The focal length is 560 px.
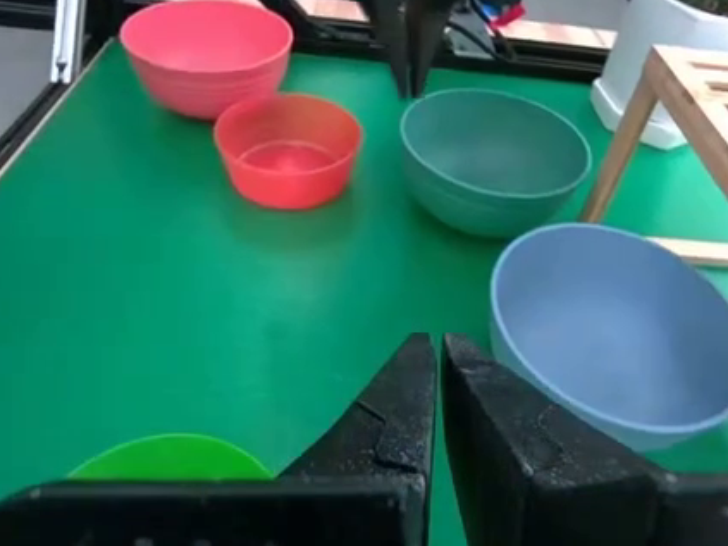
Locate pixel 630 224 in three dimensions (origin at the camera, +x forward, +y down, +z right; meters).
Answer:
(0.490, -0.043, 0.240)

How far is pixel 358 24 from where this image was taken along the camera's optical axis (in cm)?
71.6

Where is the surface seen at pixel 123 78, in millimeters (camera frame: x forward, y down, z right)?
(600, -204, -252)

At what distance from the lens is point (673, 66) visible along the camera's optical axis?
0.325 metres

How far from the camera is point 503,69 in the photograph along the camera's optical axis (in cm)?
68.3

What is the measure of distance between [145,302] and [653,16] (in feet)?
1.695

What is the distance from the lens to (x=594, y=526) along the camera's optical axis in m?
0.047

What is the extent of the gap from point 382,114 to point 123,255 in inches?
11.94

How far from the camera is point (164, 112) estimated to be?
0.560 meters

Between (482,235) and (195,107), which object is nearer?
(482,235)

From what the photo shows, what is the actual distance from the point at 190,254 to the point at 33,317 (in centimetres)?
10.7

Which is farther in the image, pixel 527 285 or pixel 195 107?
pixel 195 107

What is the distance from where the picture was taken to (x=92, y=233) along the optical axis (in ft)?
1.407

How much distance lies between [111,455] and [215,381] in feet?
0.284

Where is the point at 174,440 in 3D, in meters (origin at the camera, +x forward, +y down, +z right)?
(0.274, 0.080, -0.090)

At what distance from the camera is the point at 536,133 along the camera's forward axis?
1.584 ft

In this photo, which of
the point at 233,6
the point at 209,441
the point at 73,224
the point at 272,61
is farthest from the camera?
the point at 233,6

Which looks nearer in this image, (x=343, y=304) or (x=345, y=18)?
(x=343, y=304)

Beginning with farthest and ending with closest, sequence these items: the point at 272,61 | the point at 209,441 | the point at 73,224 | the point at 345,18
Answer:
1. the point at 345,18
2. the point at 272,61
3. the point at 73,224
4. the point at 209,441

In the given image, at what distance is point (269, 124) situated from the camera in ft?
1.689

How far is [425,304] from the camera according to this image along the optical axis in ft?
1.325

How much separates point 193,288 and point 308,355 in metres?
0.099

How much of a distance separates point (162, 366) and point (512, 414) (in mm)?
315
